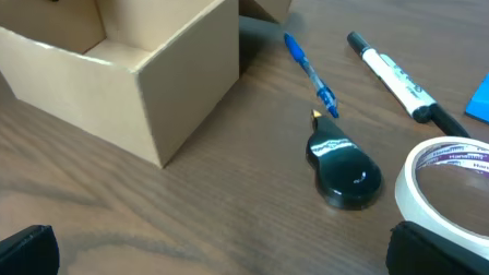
is it lined up with the box at (x=147, y=35) within 5 cm or not
Write 1 for yes and 0 for no.
0
What lateral correction lines the TCP up with the blue pen at (x=324, y=94)? Round it.
Probably 10 cm to the right.
how far left-right is the tape roll at (x=469, y=154) relative to the hand
Round it.
19 cm to the right, more or less.
How far away along the pointing direction is the box at (x=147, y=35) from the gripper fingertips? Round it.
That'd be 33 cm.
